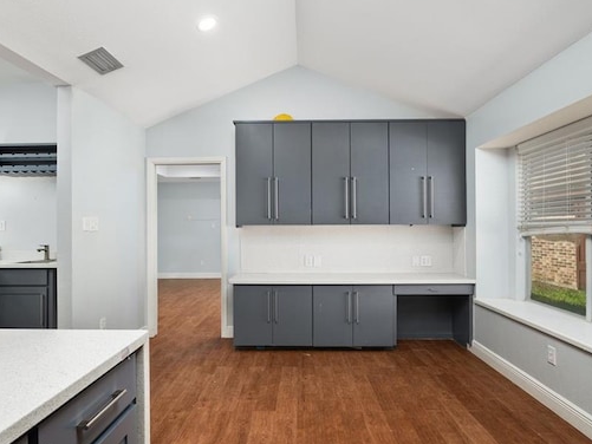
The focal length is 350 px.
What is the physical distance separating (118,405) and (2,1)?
88.9 inches

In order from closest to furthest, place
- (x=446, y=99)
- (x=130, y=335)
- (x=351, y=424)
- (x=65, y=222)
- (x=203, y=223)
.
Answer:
(x=130, y=335) < (x=351, y=424) < (x=65, y=222) < (x=446, y=99) < (x=203, y=223)

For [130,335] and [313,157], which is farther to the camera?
[313,157]

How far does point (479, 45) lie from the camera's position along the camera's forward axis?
8.40 feet

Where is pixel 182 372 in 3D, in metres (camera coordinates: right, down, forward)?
(-1.01, 1.34, 3.06)

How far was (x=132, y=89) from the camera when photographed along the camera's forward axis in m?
3.25

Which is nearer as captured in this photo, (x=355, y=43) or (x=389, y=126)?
(x=355, y=43)

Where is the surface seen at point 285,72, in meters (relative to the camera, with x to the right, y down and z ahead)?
(-0.12, -1.75, 4.08)

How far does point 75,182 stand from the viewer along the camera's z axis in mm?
2851

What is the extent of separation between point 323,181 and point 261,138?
2.63 ft

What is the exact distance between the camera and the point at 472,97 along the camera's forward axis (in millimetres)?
3248

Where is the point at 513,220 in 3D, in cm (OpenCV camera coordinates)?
(211, -2, 337)

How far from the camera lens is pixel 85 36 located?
7.84ft

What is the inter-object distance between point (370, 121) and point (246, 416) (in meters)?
2.97

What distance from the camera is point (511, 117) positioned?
2861mm

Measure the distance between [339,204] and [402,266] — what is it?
1.09m

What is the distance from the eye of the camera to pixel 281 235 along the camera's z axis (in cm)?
406

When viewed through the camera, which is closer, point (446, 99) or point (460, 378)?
point (460, 378)

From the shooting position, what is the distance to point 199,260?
855cm

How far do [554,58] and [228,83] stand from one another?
9.64ft

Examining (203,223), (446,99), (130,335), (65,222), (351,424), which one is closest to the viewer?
(130,335)

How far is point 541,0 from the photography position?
6.60ft

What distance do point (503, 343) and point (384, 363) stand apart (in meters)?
1.03
